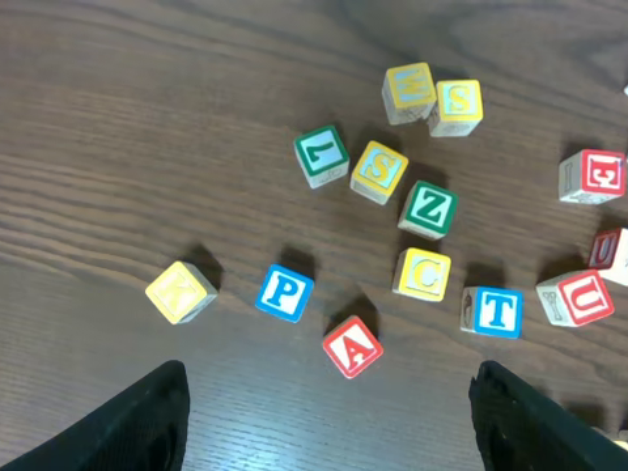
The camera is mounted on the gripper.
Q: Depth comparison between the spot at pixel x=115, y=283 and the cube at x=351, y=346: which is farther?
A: spot at pixel x=115, y=283
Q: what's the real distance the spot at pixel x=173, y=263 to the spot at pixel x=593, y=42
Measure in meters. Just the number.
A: 0.371
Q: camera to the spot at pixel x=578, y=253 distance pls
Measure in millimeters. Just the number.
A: 305
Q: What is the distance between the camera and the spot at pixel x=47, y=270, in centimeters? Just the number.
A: 31.5
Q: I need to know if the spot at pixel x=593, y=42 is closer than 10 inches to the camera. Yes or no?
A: no
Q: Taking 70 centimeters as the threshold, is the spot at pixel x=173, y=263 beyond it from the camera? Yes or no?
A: no
